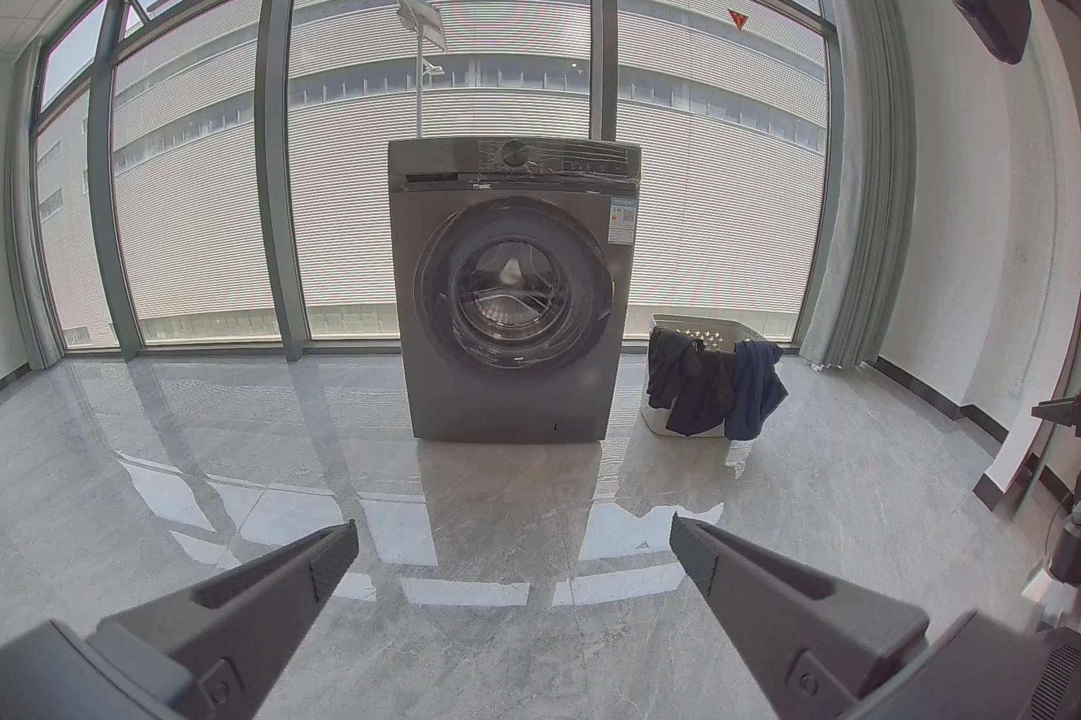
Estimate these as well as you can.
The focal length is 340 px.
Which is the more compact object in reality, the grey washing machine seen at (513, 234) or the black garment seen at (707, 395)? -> The black garment
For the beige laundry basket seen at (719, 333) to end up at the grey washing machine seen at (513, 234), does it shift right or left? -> Left
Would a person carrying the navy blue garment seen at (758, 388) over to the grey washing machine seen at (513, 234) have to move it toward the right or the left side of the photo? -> Left
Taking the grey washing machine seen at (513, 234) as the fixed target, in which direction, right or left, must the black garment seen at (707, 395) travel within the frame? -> Left
